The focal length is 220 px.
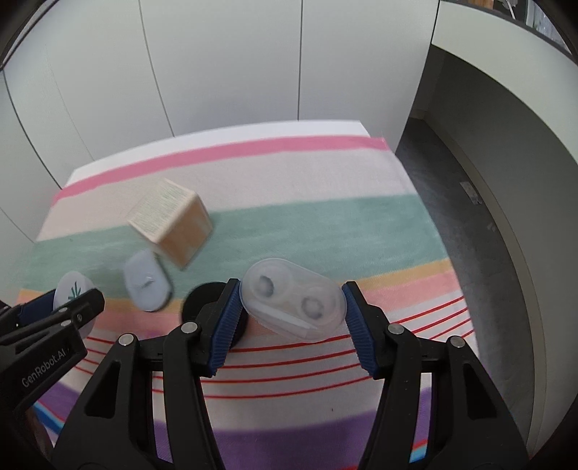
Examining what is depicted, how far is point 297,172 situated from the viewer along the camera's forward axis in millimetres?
239

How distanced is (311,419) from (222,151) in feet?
0.95

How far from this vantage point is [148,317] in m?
0.15

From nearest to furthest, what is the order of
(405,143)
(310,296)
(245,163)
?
(310,296) → (245,163) → (405,143)

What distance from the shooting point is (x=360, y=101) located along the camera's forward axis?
2.153 ft

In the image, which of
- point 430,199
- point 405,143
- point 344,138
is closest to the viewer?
point 344,138

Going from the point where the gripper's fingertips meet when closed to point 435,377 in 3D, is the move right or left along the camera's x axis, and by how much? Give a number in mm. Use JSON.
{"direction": "right", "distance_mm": 53}

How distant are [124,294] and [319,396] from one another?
18.5 centimetres

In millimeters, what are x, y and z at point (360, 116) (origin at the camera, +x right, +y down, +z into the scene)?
(256, -406, 710)

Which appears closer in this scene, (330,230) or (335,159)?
(330,230)

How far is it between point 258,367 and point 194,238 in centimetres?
11.2

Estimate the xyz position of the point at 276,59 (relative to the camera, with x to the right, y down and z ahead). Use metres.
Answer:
(-0.041, -0.500, 0.520)

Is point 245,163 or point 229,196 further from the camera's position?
point 245,163

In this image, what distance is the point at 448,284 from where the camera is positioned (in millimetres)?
167

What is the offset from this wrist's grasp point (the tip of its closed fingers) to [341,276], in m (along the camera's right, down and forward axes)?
(0.041, 0.002, 0.045)

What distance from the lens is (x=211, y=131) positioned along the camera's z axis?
289 mm

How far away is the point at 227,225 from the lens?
0.20 metres

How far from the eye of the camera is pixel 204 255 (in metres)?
0.18

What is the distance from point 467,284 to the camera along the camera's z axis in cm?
61.0

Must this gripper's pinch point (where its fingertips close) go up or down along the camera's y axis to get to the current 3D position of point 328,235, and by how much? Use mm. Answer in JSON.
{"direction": "up", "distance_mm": 30}

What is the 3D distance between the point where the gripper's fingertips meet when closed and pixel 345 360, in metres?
0.07

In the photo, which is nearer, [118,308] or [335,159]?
[118,308]

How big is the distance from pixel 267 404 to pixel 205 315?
0.307 ft

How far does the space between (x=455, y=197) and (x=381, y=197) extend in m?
0.93

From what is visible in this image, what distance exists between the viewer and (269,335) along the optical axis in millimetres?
148

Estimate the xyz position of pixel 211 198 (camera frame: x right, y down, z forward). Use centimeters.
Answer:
(-8.0, -3.1, 21.8)

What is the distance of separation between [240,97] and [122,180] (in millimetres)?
525
